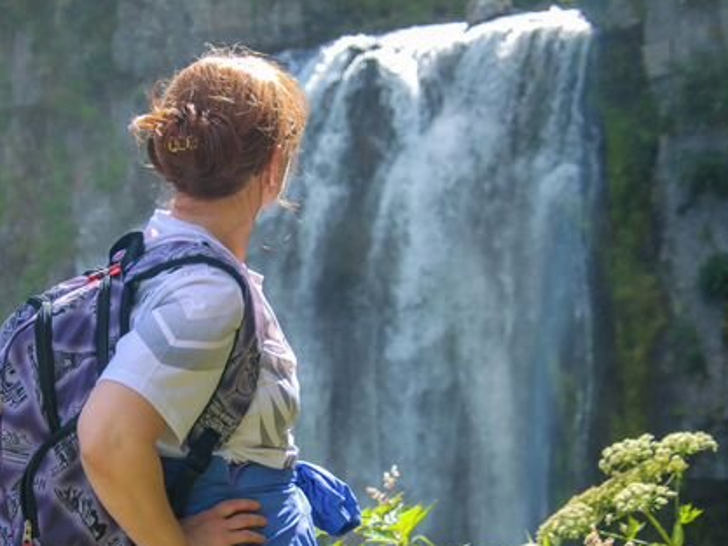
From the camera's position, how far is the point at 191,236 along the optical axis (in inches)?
80.1

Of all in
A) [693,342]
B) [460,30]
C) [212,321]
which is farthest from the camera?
[460,30]

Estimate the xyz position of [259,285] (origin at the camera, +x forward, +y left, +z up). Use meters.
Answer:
(2.32, 0.17, -0.02)

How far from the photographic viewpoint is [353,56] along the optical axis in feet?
43.5

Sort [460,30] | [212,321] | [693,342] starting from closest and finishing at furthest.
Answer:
[212,321], [693,342], [460,30]

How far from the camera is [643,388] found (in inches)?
434

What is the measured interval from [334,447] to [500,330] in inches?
70.9

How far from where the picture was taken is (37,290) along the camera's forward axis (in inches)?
600

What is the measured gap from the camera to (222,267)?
197cm

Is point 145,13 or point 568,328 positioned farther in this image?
point 145,13

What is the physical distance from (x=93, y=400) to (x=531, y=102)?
10.5 meters

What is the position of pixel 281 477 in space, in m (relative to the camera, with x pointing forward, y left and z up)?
(2.17, 0.12, -0.31)

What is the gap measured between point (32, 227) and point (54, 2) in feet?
8.19

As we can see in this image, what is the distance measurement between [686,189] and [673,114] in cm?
61

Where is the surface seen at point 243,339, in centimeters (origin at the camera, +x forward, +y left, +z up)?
(200, 17, -9)

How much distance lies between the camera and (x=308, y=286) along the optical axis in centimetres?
1287

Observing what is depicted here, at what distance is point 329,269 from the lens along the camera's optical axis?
12752 mm

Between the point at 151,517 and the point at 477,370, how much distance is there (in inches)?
394

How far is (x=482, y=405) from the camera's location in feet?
38.7

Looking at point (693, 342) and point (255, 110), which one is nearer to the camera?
point (255, 110)

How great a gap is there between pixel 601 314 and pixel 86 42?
6958mm

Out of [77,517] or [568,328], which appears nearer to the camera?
[77,517]

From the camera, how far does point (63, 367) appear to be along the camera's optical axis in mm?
1991
